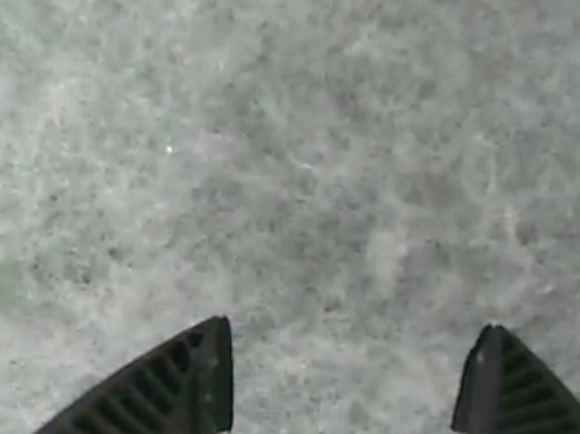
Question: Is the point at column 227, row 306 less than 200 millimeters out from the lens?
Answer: Yes

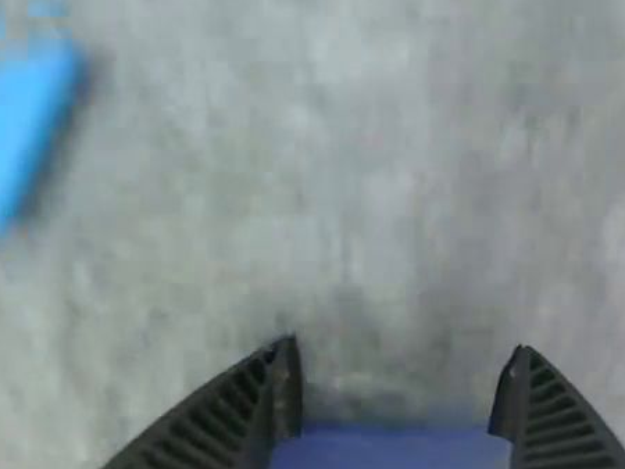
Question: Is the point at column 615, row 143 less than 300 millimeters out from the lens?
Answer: Yes

